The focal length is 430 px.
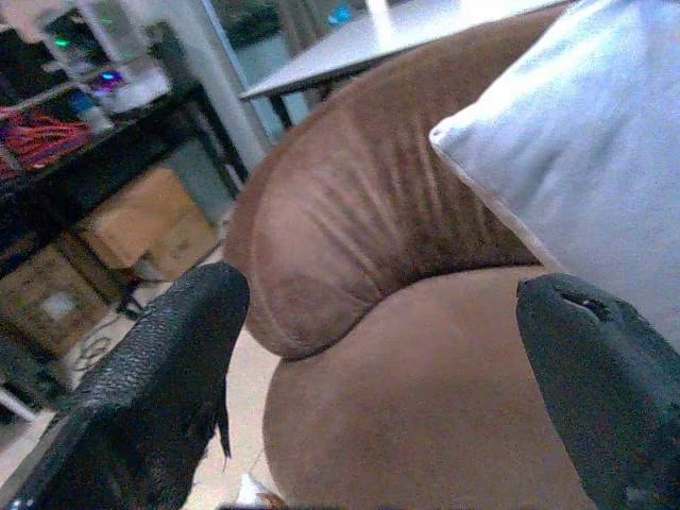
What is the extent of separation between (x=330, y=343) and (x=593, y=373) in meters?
0.697

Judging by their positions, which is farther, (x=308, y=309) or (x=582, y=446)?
(x=308, y=309)

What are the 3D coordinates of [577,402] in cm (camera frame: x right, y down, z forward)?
(4.3, 2.7, 7.9)

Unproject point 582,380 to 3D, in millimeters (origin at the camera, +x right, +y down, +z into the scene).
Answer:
(43, 22, 77)

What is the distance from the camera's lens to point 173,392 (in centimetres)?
6.6

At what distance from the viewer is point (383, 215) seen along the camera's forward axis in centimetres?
75.1

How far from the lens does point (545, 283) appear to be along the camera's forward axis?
92 millimetres

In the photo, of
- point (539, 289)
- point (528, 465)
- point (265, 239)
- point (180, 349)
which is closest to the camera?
point (180, 349)

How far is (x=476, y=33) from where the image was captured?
67.6 cm

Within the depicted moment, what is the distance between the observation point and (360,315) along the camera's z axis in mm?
786

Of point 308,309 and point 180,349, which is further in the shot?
point 308,309

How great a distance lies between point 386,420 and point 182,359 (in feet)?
1.794

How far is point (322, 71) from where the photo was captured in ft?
3.031

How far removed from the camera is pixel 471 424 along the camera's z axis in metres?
0.520

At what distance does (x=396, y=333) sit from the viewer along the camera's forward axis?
70.4 cm

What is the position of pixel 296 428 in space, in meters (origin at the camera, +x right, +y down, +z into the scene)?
(-0.068, 0.254, 0.632)

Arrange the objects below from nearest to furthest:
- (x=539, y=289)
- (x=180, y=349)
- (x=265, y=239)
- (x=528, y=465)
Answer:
1. (x=180, y=349)
2. (x=539, y=289)
3. (x=528, y=465)
4. (x=265, y=239)

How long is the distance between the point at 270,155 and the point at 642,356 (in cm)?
73.7

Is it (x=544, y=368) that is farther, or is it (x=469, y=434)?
(x=469, y=434)

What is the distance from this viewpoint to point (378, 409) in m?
0.588

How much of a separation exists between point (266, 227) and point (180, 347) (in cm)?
63.7

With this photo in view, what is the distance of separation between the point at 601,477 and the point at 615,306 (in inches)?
1.15

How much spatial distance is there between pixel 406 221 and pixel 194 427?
2.293 feet
